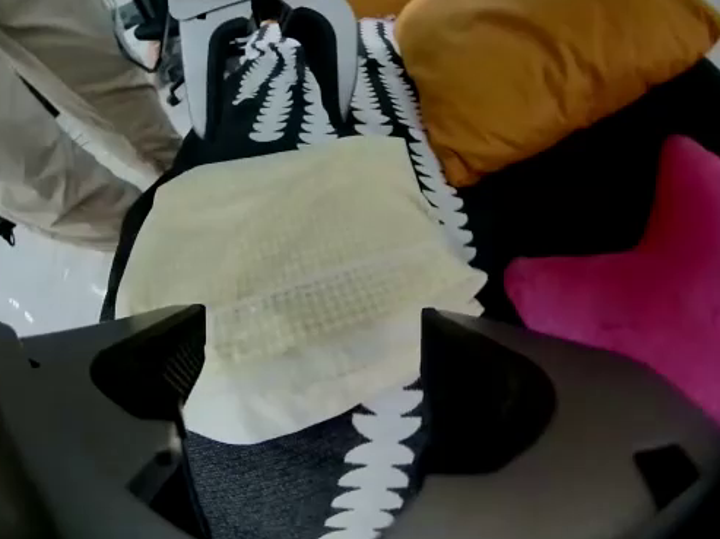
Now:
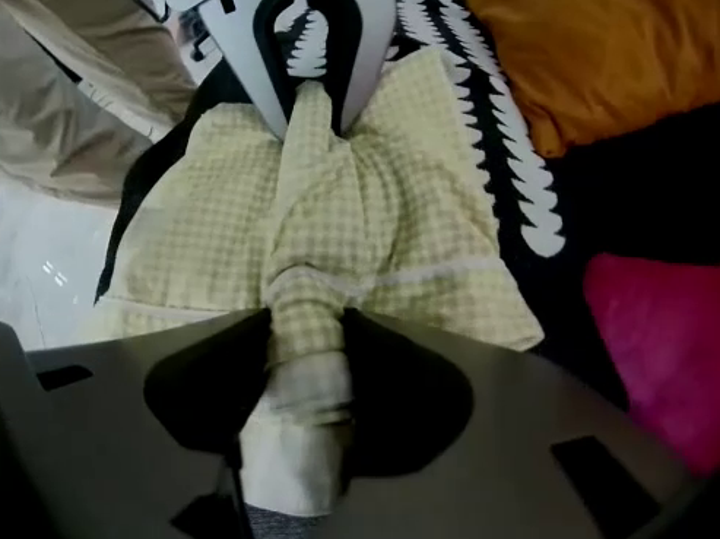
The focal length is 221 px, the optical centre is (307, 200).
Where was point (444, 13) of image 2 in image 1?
[382, 73]
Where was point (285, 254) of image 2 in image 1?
[245, 257]
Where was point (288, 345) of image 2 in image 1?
[245, 307]
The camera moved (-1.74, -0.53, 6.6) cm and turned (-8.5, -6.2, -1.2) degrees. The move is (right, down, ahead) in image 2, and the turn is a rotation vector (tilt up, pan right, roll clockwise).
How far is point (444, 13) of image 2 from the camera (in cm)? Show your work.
Match in image 1: (382, 73)
Lens distortion: too large to triangulate
Depth ≈ 23.4 cm
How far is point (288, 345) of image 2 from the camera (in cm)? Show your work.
Match in image 1: (245, 307)
Lens distortion: too large to triangulate
Depth ≈ 8.6 cm
